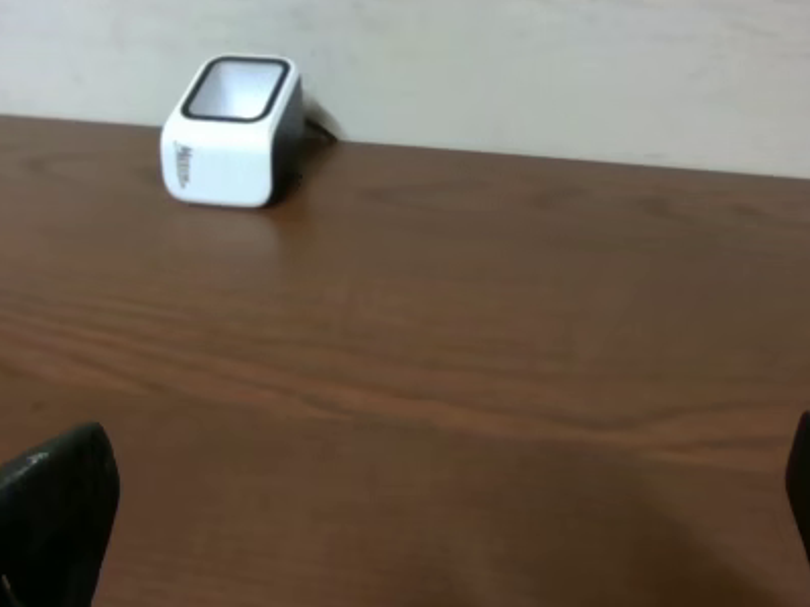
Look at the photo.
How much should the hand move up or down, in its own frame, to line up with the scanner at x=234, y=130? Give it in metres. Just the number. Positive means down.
0.053

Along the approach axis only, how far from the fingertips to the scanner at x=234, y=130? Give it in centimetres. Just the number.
38.9

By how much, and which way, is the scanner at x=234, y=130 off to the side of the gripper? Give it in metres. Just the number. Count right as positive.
-0.152

